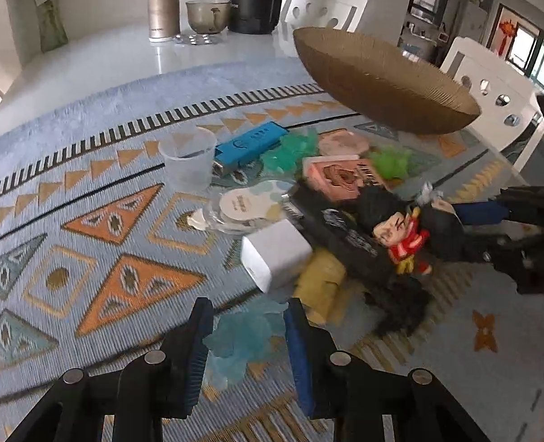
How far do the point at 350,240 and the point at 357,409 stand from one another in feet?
0.362

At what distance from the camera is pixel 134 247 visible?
158 mm

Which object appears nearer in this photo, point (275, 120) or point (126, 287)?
point (126, 287)

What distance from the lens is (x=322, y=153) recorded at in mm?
232

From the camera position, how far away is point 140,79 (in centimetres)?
31.0

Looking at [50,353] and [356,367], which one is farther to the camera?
[50,353]

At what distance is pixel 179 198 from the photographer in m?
0.188

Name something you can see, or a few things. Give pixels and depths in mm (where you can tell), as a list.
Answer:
- small bowl [209, 15]: 455 mm
- pink carton [341, 173]: 200 mm
- wide woven bowl [380, 78]: 213 mm
- white block [276, 255]: 139 mm
- steel flask [162, 0]
- pale blue translucent toy [245, 337]: 100 mm

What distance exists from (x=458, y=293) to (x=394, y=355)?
0.081 m

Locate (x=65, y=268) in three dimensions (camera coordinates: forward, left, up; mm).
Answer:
(139, 131, -29)

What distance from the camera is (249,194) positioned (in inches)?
7.03

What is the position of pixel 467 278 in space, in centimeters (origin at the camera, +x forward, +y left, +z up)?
(18.0, -16.0, -4.3)

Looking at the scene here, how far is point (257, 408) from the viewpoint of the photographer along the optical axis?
112 millimetres

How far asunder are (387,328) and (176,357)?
0.126 meters

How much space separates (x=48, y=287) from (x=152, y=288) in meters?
0.073

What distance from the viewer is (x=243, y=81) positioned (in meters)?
0.327

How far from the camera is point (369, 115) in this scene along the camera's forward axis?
0.905 ft

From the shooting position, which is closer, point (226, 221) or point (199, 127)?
point (226, 221)
